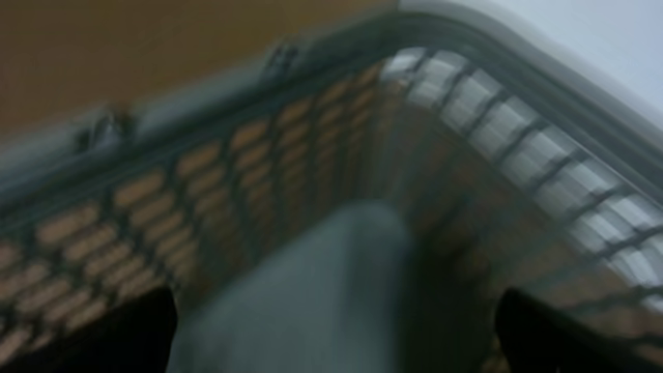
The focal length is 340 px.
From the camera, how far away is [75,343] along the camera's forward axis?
0.065m

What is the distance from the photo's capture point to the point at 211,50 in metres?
0.337

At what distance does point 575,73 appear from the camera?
376 mm

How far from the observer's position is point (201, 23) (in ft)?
1.131

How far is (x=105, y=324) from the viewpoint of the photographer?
7.2 centimetres

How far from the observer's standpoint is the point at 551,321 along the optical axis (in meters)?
0.073

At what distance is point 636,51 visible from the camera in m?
0.329

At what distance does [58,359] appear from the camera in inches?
2.35

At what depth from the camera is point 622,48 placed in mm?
335
